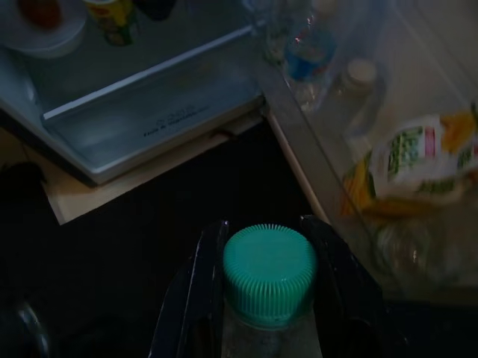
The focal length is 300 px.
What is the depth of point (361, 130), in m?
0.394
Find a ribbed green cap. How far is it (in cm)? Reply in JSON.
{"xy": [269, 259], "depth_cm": 8.6}
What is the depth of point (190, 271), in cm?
7.9
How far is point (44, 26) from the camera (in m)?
0.514
